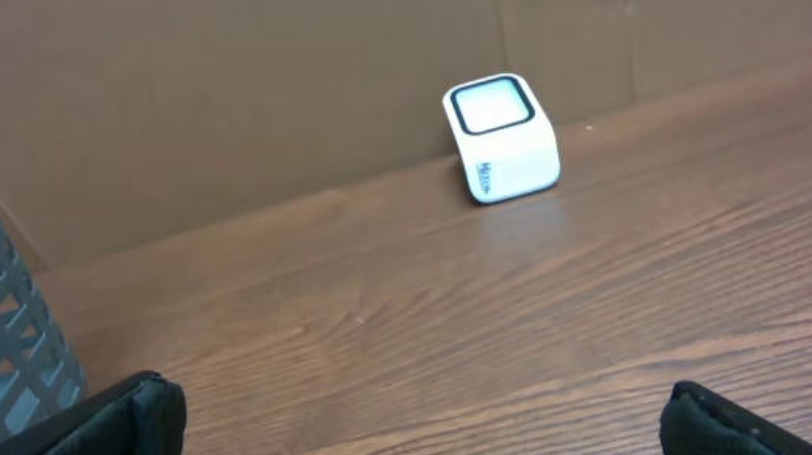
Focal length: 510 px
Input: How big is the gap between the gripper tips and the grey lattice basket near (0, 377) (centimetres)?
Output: 29.2
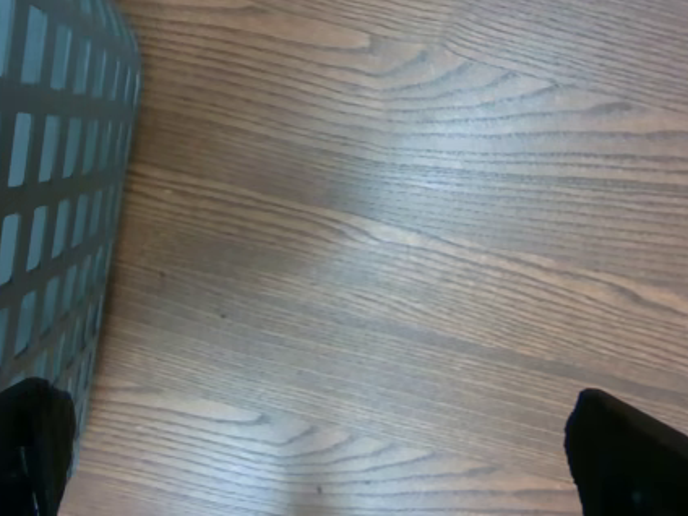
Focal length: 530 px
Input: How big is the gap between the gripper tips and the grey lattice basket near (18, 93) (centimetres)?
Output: 14.7
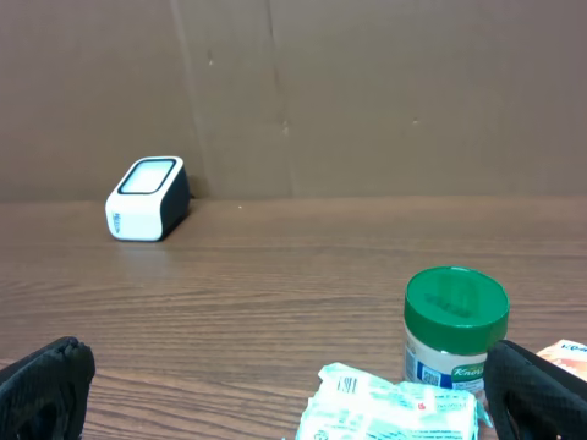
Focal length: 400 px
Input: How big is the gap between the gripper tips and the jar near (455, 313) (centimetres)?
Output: 18.4
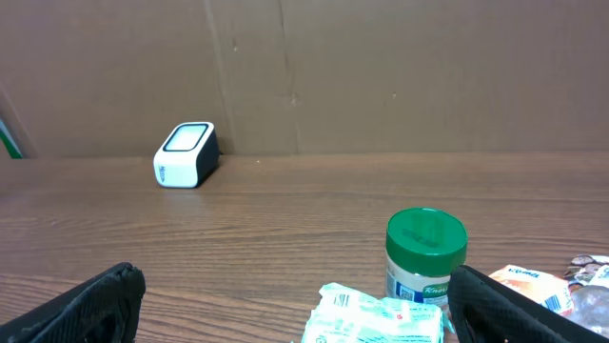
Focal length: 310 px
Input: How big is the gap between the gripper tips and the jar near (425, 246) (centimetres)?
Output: 18.2
